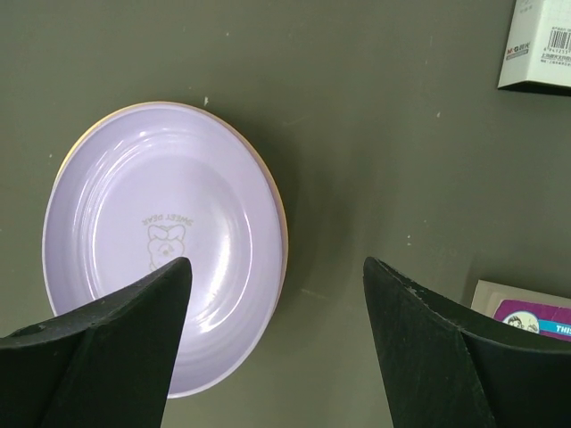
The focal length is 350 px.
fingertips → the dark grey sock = no dark grey sock in this image
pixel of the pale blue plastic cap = no pale blue plastic cap visible
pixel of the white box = (x=535, y=45)
